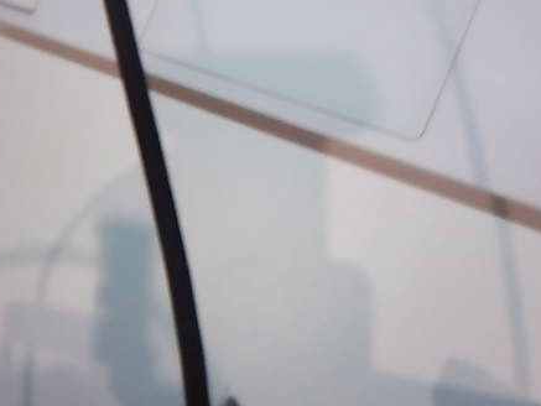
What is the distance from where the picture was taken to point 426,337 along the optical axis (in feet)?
0.565

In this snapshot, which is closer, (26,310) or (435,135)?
(435,135)

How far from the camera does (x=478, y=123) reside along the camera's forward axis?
0.170m

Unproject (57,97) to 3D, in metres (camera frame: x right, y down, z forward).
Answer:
(-0.089, -0.044, 0.234)

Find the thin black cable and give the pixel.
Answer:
(152, 164)

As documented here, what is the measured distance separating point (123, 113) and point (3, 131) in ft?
0.196

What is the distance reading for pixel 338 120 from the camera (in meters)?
0.186

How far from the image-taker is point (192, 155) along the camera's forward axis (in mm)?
208

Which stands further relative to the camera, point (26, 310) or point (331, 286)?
point (26, 310)

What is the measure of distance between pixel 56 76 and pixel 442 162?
161 millimetres

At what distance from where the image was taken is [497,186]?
0.166m

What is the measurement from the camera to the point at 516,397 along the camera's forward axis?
162 millimetres

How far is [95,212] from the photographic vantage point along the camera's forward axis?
219mm

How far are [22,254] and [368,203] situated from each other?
140 millimetres

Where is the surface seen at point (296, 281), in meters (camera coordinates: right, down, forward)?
(0.009, 0.026, 0.188)

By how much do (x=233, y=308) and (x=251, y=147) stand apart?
2.23 inches

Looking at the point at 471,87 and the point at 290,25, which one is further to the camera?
the point at 290,25

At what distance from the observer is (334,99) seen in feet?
0.613
